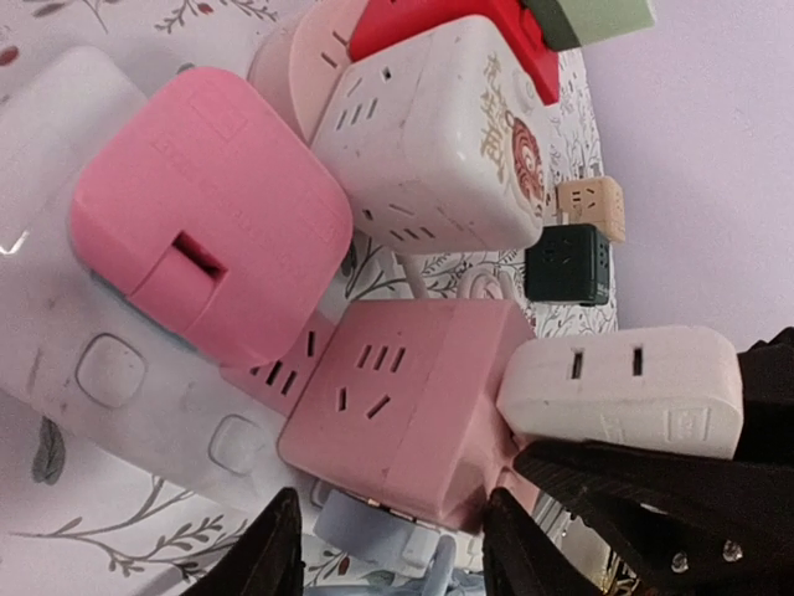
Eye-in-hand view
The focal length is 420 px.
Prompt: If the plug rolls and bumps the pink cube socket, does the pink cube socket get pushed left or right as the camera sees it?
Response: left

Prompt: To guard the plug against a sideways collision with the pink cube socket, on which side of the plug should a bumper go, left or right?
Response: left

